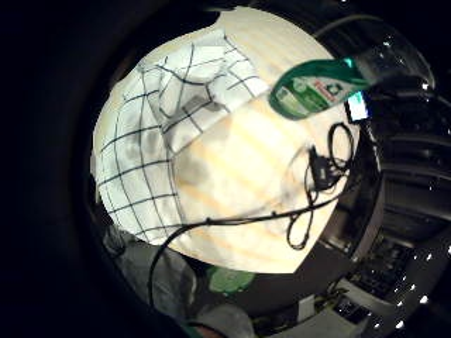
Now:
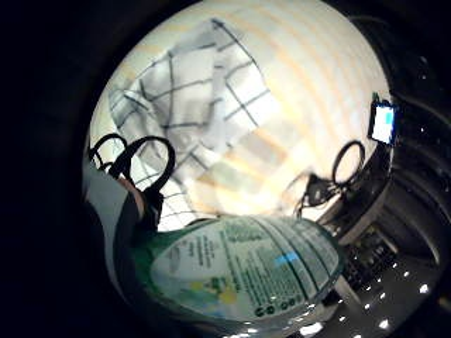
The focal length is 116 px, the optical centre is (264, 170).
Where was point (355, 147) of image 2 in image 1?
[341, 128]
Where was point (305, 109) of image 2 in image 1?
hidden
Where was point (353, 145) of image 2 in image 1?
[338, 126]
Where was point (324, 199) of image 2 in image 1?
[330, 181]
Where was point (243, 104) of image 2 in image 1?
[241, 80]
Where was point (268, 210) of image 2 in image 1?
[274, 198]
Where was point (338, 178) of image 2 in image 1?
[337, 156]
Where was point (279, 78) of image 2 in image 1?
[267, 69]
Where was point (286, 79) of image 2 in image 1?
[272, 70]
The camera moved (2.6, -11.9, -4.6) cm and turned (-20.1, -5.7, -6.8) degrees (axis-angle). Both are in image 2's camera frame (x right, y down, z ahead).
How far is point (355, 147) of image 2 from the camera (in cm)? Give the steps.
In image 1: (341, 128)
Lens distortion: too large to triangulate
Depth ≈ 25.1 cm
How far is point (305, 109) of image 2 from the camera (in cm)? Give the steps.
In image 1: hidden, so can't triangulate
Depth ≈ 17.7 cm
